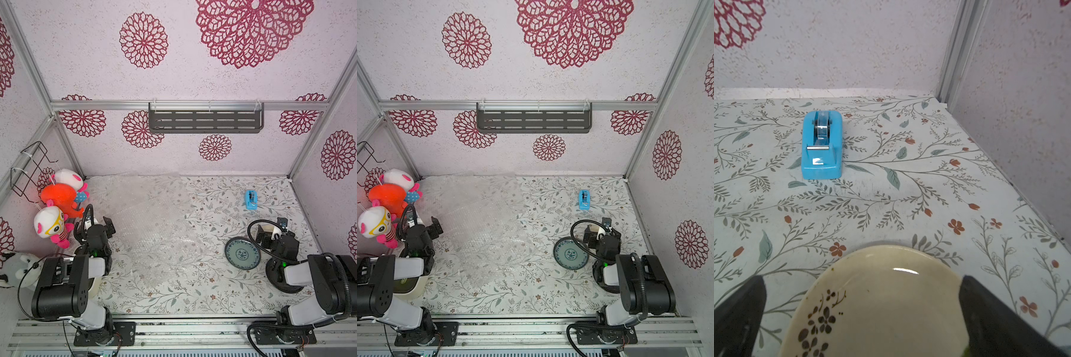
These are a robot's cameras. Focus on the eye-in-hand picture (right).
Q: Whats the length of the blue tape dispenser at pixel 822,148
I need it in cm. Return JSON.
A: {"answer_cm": 8.9}
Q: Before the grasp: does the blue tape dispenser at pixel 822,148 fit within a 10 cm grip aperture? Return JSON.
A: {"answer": true}
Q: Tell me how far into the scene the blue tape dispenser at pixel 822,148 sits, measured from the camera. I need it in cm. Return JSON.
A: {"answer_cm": 23.6}
